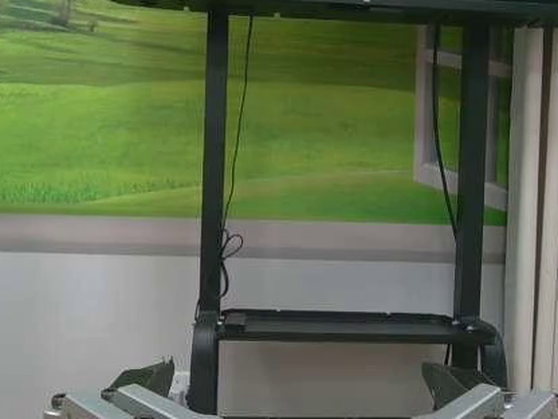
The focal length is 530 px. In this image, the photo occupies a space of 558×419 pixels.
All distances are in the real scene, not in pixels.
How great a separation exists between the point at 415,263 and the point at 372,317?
0.17 m

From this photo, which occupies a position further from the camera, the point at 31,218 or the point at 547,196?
the point at 31,218

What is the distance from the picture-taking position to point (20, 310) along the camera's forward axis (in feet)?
3.74

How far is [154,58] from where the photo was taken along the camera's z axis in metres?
1.17

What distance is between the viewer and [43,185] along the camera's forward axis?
115.4 centimetres

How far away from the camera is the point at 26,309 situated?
1141 mm

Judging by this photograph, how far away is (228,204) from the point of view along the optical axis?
1157mm

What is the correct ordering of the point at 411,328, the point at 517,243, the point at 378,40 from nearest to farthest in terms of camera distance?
the point at 411,328 → the point at 517,243 → the point at 378,40

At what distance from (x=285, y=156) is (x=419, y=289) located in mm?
417

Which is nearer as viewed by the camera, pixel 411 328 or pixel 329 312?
pixel 411 328

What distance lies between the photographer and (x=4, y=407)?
44.50 inches

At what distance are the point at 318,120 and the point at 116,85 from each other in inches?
17.70

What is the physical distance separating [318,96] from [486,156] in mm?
391

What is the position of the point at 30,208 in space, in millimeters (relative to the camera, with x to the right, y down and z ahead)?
(-548, 0, 1151)

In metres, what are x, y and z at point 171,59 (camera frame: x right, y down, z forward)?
(-0.236, -0.325, 1.171)

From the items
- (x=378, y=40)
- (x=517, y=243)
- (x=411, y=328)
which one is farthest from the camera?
(x=378, y=40)

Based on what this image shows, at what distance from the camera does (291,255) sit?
115.4cm

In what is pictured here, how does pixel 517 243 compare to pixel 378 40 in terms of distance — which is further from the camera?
pixel 378 40

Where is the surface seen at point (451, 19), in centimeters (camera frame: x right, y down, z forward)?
(31.6, -34.6, 98.9)

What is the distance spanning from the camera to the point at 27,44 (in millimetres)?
1169

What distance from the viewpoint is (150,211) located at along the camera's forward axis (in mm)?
1154

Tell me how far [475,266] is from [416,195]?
8.24 inches

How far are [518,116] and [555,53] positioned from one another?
0.13 metres
